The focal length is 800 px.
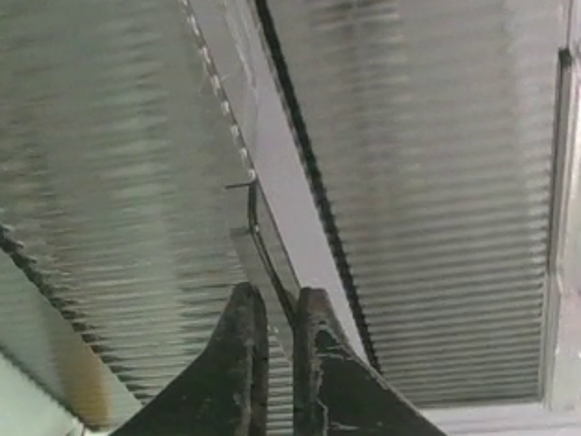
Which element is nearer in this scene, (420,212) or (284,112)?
(284,112)

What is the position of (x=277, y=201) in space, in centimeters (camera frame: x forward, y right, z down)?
(15.4, -0.2, -0.3)

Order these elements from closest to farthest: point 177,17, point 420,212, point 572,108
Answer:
point 177,17 < point 572,108 < point 420,212

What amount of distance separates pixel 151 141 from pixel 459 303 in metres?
0.09

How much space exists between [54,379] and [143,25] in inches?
6.08

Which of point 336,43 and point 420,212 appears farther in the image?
point 420,212

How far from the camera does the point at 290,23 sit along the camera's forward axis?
0.12m

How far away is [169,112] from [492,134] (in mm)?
59

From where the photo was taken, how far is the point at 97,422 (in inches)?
10.59

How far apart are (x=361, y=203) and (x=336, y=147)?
0.02m

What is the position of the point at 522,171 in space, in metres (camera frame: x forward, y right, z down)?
(0.157, 0.046, -0.009)

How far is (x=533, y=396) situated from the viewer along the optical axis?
0.25 metres

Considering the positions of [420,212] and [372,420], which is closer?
[372,420]

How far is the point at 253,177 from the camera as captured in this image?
149 mm

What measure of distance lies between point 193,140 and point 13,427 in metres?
0.14

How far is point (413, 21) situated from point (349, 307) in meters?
0.09

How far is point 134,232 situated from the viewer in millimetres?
167

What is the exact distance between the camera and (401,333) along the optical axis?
20.9 cm

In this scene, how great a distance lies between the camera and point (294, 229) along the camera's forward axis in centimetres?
16.1

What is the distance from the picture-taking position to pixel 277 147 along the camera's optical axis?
0.470ft

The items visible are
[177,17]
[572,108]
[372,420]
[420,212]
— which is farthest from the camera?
[420,212]

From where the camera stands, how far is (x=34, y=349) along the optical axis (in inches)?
8.87

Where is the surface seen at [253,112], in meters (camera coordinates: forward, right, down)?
(0.136, -0.006, -0.018)
